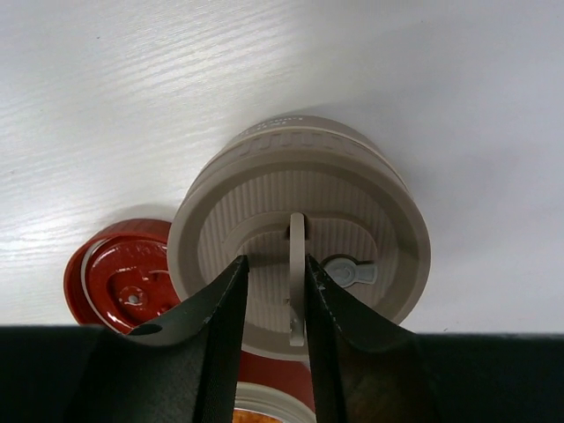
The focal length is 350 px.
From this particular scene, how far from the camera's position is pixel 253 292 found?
163 millimetres

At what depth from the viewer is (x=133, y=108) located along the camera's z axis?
0.187 meters

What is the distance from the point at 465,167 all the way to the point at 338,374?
16.3 cm

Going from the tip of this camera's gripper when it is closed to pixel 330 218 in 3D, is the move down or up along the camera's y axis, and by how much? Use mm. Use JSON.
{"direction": "up", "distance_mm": 18}

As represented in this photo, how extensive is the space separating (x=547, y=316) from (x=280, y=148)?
0.224m

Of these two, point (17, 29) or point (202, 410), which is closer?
point (202, 410)

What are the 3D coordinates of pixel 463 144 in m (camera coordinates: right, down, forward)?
(0.097, -0.037, 0.182)

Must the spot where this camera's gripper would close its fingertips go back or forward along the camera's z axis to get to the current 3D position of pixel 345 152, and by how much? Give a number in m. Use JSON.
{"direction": "back", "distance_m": 0.018}

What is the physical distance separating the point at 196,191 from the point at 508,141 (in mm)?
161

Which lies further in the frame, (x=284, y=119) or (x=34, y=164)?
(x=34, y=164)

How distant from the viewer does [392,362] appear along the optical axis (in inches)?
1.70

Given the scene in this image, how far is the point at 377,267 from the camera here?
0.506ft

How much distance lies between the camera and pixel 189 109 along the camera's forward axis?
18.5cm

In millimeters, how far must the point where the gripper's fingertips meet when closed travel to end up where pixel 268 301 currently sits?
28

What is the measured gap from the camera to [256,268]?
0.156 m

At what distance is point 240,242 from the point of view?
152 mm

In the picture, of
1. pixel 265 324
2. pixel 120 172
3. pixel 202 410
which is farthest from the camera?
pixel 120 172

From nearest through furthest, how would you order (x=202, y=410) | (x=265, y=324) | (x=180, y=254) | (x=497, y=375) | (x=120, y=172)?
(x=497, y=375)
(x=202, y=410)
(x=180, y=254)
(x=265, y=324)
(x=120, y=172)

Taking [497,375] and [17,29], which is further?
[17,29]

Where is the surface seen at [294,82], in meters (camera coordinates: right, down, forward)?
(0.007, -0.067, 0.174)

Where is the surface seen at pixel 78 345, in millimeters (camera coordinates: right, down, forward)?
(-20, 13, 33)

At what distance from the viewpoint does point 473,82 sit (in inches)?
6.60

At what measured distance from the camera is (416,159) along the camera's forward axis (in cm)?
18.8

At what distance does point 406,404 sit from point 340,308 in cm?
4.9

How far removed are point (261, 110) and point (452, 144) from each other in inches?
4.06

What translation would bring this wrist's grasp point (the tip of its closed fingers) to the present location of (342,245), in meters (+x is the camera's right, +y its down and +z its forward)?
(0.030, -0.007, 0.001)

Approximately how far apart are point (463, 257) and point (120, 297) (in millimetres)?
232
